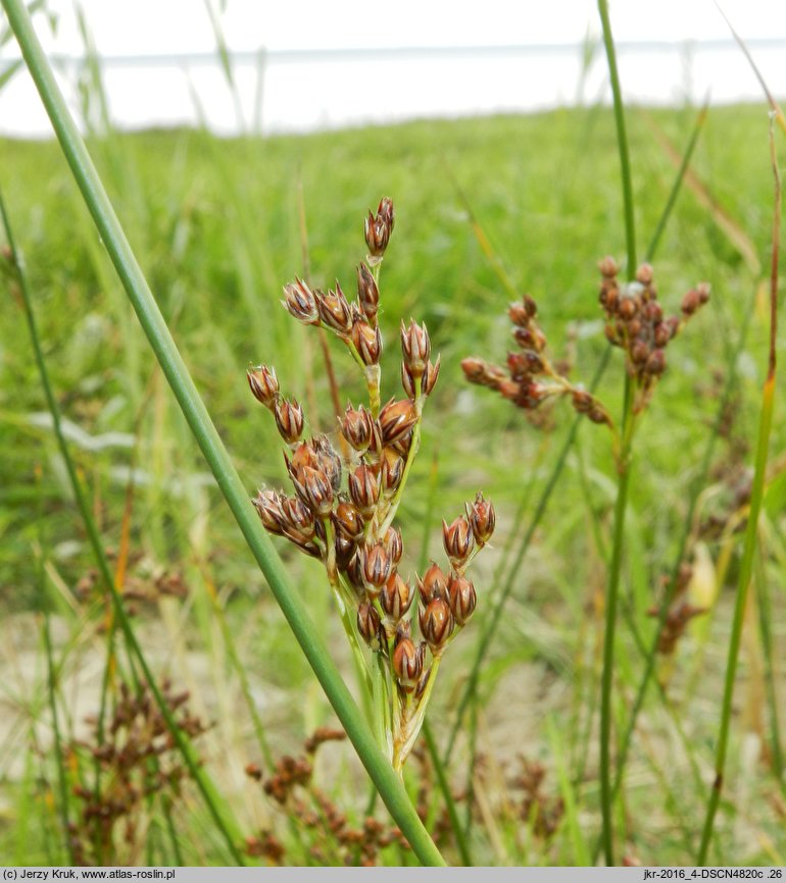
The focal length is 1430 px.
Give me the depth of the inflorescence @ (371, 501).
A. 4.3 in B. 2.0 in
A. 4.3 in
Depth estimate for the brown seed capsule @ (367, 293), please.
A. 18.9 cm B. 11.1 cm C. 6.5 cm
B. 11.1 cm
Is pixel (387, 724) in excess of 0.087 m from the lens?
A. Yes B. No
A. Yes
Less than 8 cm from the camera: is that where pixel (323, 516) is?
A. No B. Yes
A. No
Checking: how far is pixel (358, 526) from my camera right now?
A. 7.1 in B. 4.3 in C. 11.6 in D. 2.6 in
B. 4.3 in
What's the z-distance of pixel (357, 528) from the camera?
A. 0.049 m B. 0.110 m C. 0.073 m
B. 0.110 m
